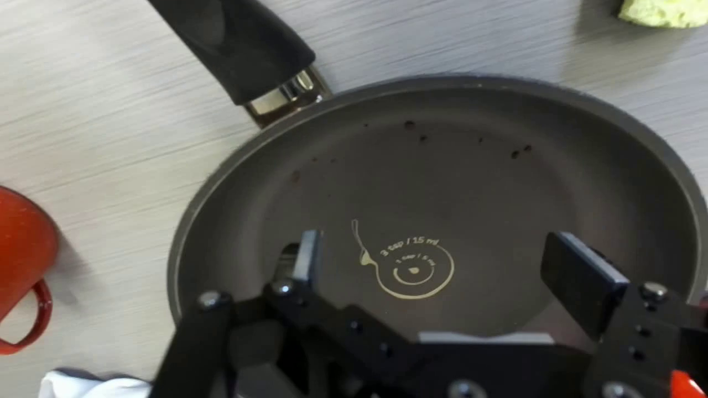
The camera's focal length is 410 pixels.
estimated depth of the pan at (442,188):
26 cm.
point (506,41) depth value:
21 cm.
